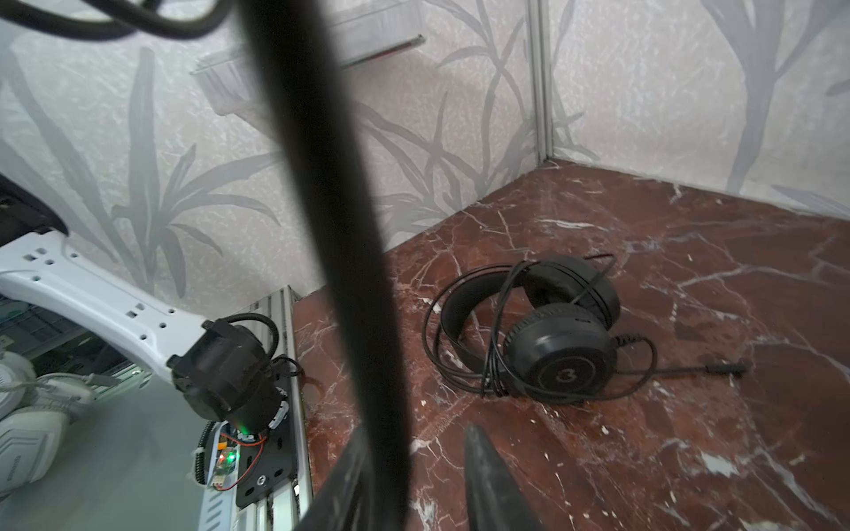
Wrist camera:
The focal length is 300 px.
Q: Range to the headset at (553, 362)? Round it.
A: 27 centimeters
Q: hmm, the headset at (553, 362)... left of my hand or right?
A: Right
